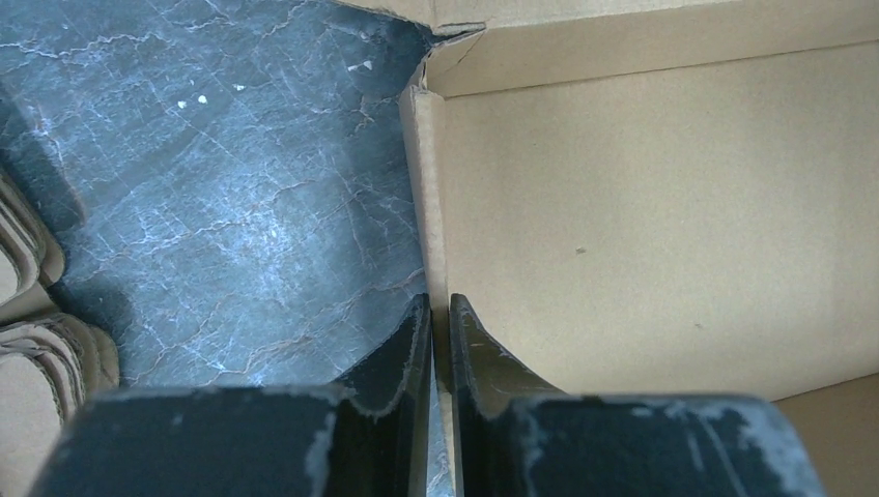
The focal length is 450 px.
Query: Determine the axial distance between the fingertips and the box at (642, 134). Give it in cm.
Result: 7.8cm
Query: How far to the side of the end effector does the box at (642, 134) lie? Give it in cm.
Result: 8.6cm to the right
